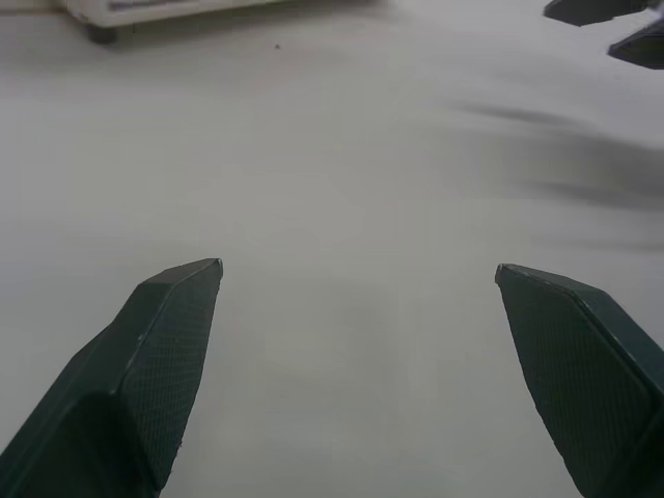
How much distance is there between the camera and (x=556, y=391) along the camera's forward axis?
0.073 metres

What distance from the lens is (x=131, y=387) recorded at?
0.197ft

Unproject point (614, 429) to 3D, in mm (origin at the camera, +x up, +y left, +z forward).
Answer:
(-27, -43, 61)

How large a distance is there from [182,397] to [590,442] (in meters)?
0.069

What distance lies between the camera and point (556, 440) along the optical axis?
0.073 meters

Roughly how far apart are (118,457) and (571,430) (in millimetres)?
73

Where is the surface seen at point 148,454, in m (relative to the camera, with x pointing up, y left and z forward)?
(-0.031, 0.028, 0.061)

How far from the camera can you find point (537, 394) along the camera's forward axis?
78 mm

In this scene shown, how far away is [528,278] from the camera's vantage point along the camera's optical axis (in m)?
0.087

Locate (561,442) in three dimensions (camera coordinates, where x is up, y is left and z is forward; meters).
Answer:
(-0.034, -0.041, 0.072)

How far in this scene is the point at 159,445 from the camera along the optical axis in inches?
2.52

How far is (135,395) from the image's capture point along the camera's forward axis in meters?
0.061

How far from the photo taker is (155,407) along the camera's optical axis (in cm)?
6.4

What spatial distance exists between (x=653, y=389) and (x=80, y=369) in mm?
81

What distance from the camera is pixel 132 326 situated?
0.214 ft
